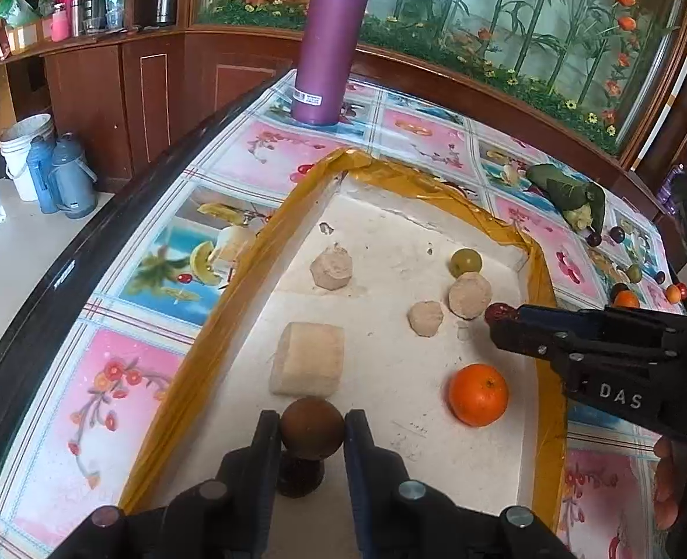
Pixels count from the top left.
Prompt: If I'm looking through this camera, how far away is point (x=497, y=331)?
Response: 0.196 m

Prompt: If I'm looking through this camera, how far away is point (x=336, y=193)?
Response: 0.294 m

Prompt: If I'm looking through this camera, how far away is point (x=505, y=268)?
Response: 0.295 m

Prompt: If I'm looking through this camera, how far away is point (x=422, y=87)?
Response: 1.116 m

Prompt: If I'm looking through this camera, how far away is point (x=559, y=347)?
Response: 0.155 m

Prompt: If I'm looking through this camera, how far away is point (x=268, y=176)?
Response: 0.312 m

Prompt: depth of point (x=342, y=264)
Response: 0.223 m

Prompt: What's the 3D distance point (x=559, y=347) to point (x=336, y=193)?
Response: 0.207 m

